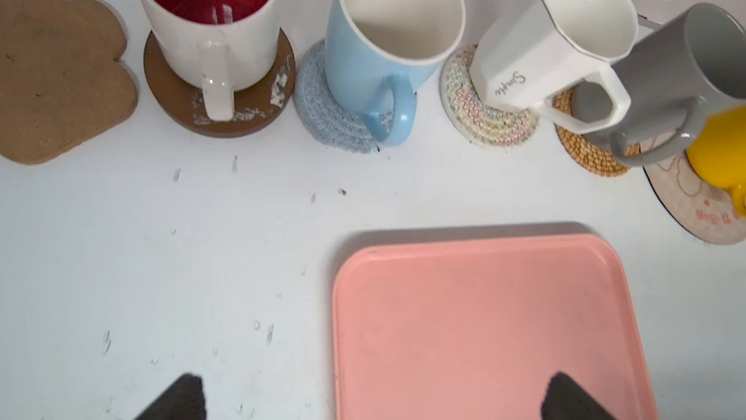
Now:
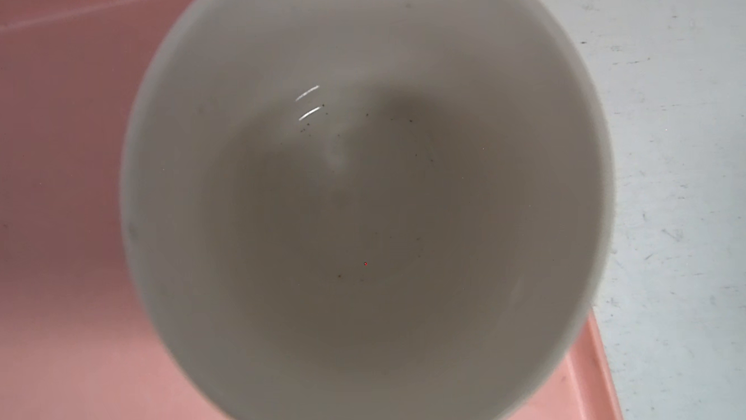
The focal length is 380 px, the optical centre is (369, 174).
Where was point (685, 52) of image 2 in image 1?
[689, 317]
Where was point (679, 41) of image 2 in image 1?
[687, 312]
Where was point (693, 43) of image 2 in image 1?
[692, 313]
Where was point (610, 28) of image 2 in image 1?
[659, 300]
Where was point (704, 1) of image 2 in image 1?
[695, 294]
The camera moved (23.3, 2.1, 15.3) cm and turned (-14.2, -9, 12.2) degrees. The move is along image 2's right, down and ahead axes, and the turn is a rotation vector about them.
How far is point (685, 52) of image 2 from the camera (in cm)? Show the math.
Match in image 1: (689, 317)
Lens distortion: small, but non-square pixels can throw off triangulation
Depth ~ 17.2 cm
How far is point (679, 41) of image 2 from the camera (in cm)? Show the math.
Match in image 1: (687, 312)
Lens distortion: small, but non-square pixels can throw off triangulation
Depth ~ 17.2 cm
